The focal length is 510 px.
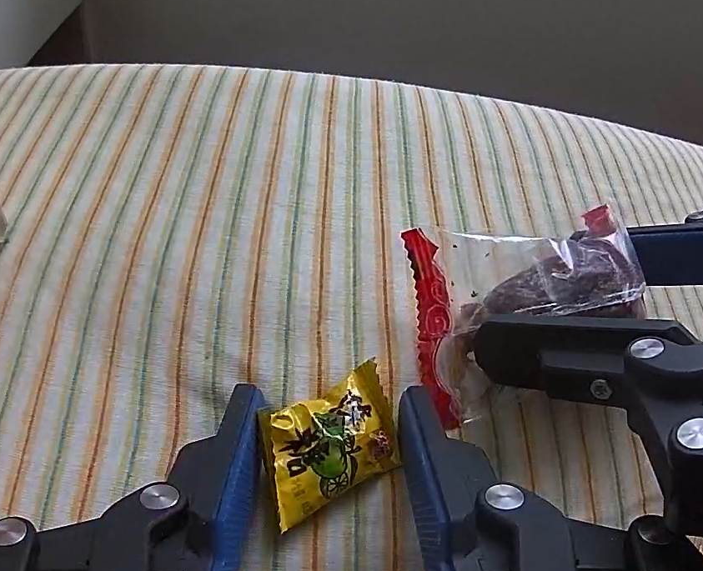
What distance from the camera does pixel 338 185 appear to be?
0.169m

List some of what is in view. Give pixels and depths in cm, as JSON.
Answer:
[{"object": "yellow candy", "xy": [330, 454], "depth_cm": 11.0}]

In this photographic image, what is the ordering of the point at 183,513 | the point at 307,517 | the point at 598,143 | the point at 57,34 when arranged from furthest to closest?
the point at 57,34, the point at 598,143, the point at 307,517, the point at 183,513

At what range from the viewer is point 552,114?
0.737 feet

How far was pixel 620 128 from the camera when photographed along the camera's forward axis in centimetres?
23.4

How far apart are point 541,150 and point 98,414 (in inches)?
7.49

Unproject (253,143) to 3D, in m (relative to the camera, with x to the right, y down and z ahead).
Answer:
(-0.035, -0.050, 0.174)

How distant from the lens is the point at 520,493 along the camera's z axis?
8.0 cm

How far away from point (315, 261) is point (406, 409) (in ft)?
0.186

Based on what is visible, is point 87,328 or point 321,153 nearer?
point 87,328

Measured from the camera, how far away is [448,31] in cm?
57.9

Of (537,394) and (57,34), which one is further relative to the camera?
(57,34)

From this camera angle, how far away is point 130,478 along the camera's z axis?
0.105 meters

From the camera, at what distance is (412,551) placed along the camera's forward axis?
0.349 feet

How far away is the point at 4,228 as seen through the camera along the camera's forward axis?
136 millimetres

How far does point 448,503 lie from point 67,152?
0.544 feet

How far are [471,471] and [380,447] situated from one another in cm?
3.2

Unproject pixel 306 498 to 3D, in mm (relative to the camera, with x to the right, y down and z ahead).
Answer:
(-10, 47, 106)
